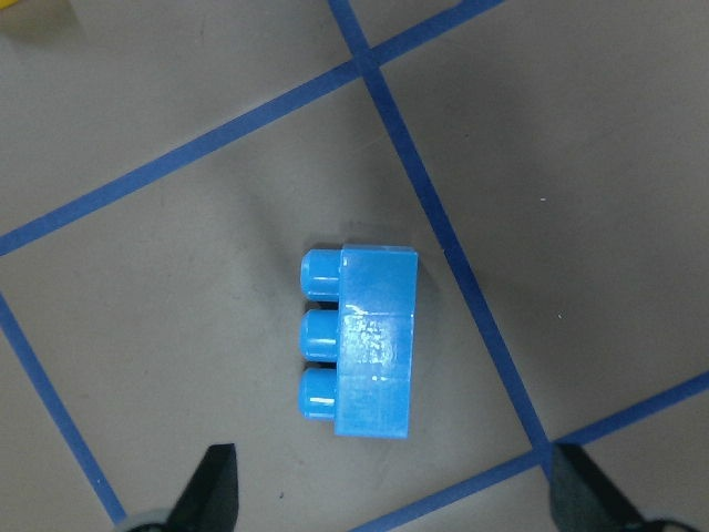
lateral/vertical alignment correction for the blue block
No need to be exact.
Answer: 9 millimeters left and 13 millimeters up
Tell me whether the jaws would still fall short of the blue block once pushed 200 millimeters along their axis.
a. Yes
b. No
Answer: b.
